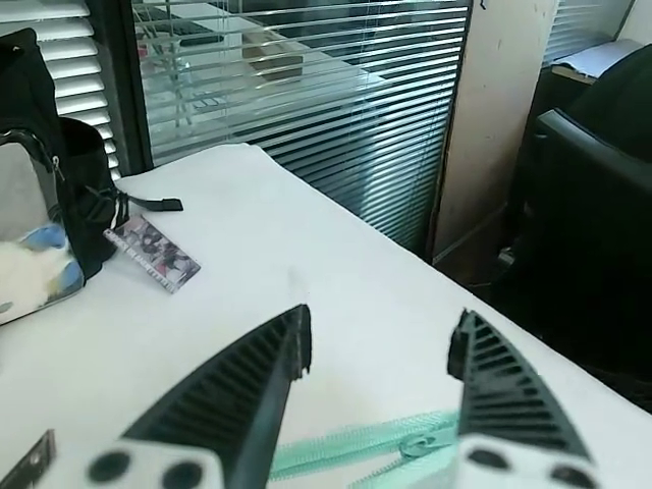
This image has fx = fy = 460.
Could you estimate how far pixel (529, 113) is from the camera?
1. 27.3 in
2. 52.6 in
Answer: 2
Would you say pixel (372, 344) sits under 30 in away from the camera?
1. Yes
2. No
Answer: 1
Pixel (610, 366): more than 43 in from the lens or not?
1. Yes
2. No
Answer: 2
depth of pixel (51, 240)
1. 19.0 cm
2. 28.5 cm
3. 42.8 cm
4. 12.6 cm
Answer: 3
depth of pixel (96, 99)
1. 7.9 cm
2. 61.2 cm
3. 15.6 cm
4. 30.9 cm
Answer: 2
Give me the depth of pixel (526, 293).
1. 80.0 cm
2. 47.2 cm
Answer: 1
